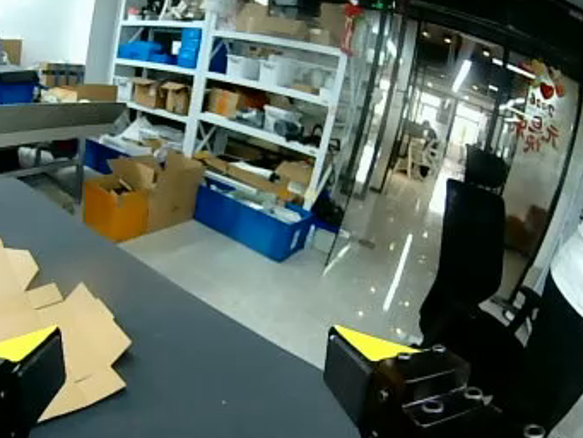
- direct distance the surface at (320, 267)–the surface at (281, 218): 0.44 meters.
- the surface at (281, 218) depth from viewpoint: 2.28 meters.
- distance between the surface at (253, 81) and the surface at (471, 74): 3.30 meters.
- viewer distance to the surface at (419, 96): 4.66 meters.
